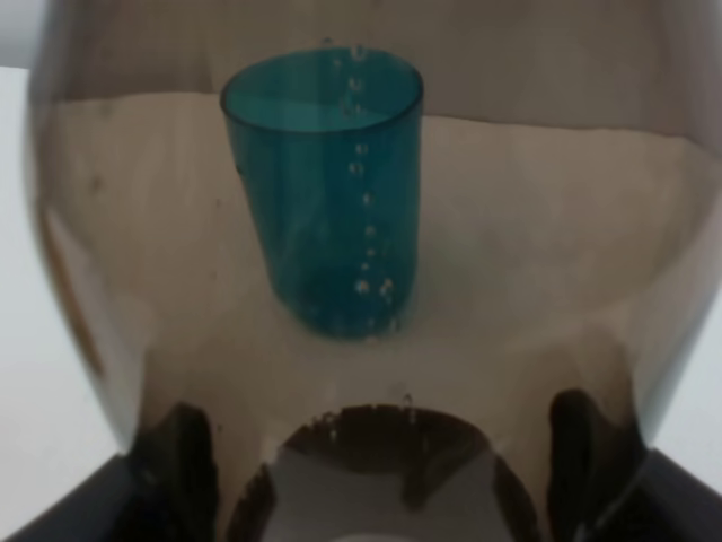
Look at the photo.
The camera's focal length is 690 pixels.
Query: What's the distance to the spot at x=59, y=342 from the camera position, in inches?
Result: 10.8
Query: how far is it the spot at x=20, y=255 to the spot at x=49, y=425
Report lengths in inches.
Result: 4.0
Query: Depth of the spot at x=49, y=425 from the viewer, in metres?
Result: 0.246
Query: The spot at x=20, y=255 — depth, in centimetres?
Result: 31.5
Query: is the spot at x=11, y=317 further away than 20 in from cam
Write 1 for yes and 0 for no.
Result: 0
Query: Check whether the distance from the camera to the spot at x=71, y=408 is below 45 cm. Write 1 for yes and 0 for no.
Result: 1
